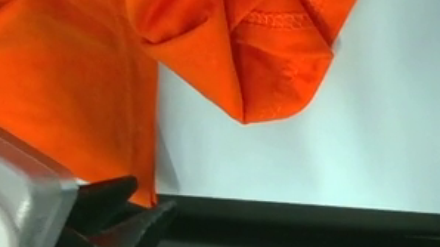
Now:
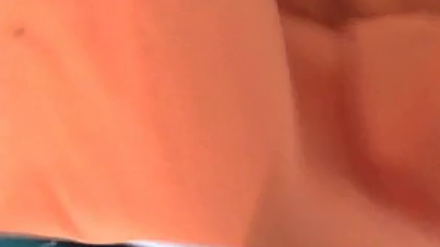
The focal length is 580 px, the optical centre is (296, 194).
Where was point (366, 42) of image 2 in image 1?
out of view
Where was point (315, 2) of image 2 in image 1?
out of view
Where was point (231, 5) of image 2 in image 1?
out of view
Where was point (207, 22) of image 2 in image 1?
out of view
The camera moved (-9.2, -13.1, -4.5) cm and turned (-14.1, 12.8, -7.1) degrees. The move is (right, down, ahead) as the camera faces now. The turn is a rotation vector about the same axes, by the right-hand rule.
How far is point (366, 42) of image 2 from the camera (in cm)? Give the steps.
In image 1: out of view, so can't triangulate
Depth by eye ≈ 19.2 cm
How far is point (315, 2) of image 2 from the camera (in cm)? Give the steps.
In image 1: out of view, so can't triangulate
Depth by eye ≈ 19.7 cm
